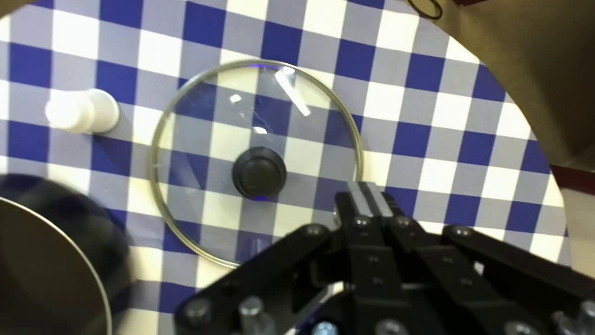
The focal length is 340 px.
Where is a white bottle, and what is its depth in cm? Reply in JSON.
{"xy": [88, 110], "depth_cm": 33.2}
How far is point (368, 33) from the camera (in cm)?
39.2
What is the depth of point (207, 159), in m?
0.400
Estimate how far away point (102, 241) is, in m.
0.342
